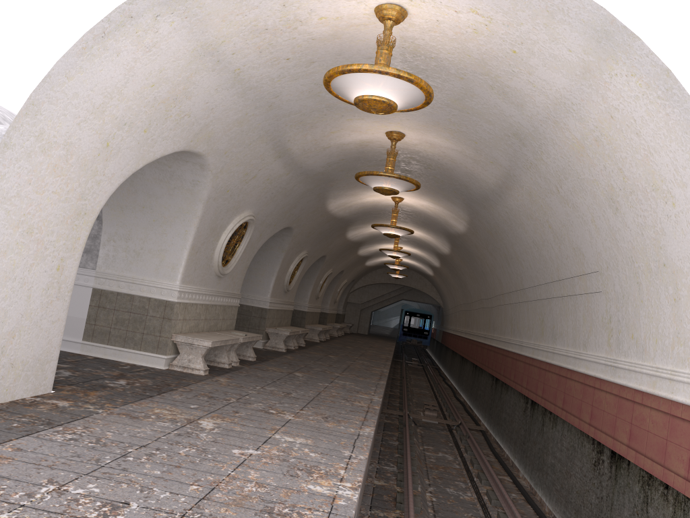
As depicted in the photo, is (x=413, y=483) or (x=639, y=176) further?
(x=413, y=483)

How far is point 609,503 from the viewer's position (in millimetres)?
6284

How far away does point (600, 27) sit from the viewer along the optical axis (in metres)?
4.28

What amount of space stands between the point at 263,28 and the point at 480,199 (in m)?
6.01

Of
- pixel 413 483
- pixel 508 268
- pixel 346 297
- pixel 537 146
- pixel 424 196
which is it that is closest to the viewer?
pixel 537 146

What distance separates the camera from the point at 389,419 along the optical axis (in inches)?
535

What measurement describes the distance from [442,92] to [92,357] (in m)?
6.00

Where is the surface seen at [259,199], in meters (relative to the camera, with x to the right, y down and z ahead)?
(-1.46, -1.02, 10.18)

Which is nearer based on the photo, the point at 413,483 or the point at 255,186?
the point at 413,483

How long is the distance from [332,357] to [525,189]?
27.1ft

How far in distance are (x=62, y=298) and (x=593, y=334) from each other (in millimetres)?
5954

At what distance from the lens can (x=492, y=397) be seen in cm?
1447

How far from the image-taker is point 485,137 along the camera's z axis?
25.4 feet

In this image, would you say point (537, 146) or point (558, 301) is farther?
point (558, 301)

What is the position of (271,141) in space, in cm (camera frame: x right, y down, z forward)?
(-103, -165, 842)

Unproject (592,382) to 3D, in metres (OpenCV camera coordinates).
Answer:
(2.94, 1.47, 7.10)

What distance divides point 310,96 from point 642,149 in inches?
156

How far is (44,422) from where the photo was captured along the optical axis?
186 inches

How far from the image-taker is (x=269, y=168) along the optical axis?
930 centimetres

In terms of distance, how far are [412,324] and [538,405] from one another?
3184 cm

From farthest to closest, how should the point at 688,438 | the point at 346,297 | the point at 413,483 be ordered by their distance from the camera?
the point at 346,297, the point at 413,483, the point at 688,438

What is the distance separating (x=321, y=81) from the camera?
23.1ft

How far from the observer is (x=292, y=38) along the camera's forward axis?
589 centimetres
